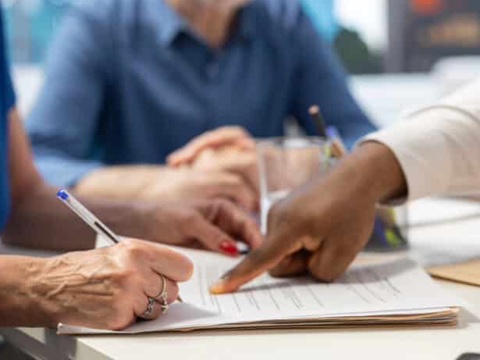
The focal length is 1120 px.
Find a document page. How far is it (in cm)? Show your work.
Pixel: (296, 297)
Edges: (59, 328), (459, 300)
Span in the image = sqrt((459 - 59)**2 + (328 - 300)**2) = 401 px
Real span ~ 28.1 cm
Distance = focal length * real span / span in the image = 1120 * 28.1 / 401 = 78.5 cm
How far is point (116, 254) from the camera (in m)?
0.755
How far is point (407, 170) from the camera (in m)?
0.851
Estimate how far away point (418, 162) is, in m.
0.856
